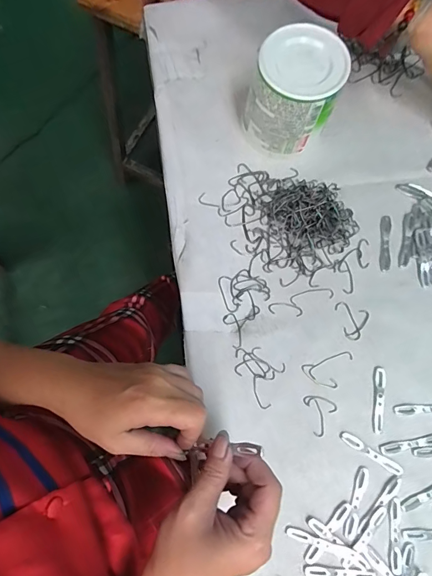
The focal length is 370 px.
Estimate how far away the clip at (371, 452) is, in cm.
37.8
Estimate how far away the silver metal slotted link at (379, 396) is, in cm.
39.3
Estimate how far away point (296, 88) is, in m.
0.372
